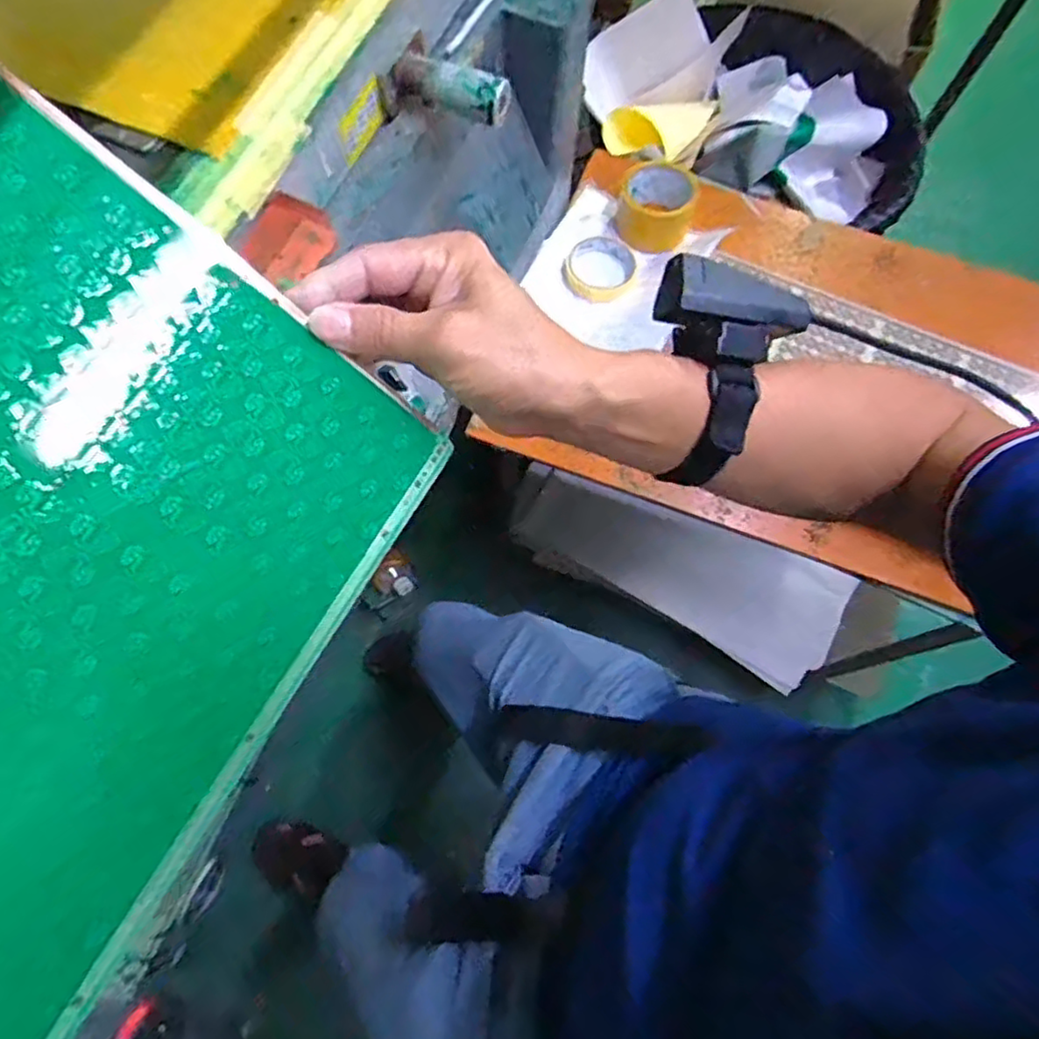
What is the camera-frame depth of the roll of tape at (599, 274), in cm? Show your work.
Opposite edges: (561, 269), (636, 269)
Physical size parallel to the image plane ≈ 9.1 cm
Apparent size = 636 - 561 = 75 px
Focal length ≈ 680 px
Distance from the camera = focal length · physical size / apparent size = 680 · 9.1 / 75 = 82.5 cm
